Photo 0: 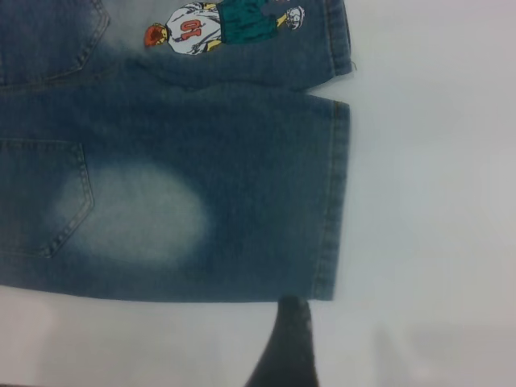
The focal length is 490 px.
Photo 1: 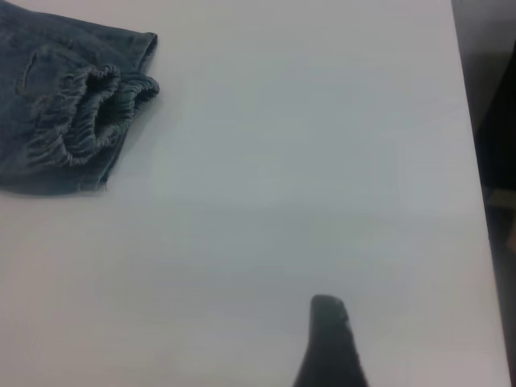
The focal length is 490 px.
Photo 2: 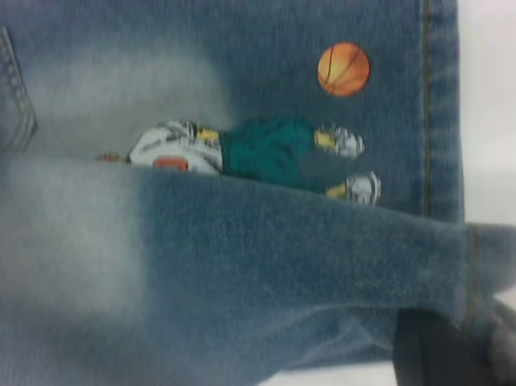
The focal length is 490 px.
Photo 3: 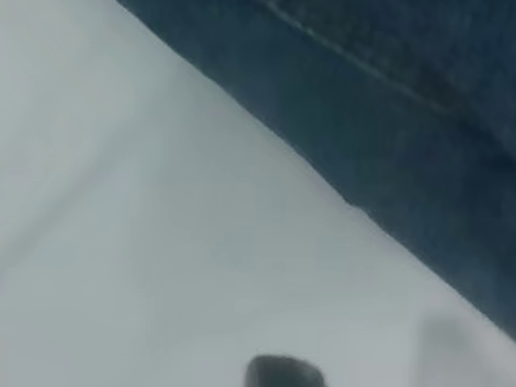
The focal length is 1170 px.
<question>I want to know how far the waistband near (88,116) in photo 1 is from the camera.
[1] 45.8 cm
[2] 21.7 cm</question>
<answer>1</answer>
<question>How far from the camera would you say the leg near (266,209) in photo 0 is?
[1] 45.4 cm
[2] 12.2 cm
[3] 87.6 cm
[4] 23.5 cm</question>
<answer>1</answer>
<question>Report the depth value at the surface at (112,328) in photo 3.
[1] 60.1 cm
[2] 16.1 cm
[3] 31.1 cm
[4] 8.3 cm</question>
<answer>3</answer>
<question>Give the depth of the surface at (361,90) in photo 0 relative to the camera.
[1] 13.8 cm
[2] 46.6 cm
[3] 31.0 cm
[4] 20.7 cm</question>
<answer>2</answer>
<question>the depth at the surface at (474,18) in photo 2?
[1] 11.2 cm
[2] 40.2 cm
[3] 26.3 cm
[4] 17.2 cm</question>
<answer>3</answer>
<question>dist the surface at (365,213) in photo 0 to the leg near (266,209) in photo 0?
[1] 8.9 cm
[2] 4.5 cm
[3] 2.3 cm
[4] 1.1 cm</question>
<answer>1</answer>
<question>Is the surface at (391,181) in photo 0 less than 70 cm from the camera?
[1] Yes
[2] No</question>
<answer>1</answer>
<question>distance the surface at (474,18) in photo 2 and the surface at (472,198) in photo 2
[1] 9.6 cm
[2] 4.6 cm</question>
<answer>1</answer>
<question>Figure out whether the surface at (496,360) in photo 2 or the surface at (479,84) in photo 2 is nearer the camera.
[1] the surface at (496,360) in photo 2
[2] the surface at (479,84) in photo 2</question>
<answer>1</answer>
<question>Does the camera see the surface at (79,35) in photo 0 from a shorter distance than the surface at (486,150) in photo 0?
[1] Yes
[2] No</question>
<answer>2</answer>
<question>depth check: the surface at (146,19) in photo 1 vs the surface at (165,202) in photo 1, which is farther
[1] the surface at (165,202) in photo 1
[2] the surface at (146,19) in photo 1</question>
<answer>2</answer>
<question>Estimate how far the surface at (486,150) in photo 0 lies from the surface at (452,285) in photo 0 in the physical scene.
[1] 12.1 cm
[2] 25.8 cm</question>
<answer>1</answer>
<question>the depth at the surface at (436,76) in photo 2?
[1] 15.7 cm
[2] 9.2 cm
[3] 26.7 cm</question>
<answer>3</answer>
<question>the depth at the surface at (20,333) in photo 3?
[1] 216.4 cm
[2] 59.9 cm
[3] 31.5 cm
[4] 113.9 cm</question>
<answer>3</answer>
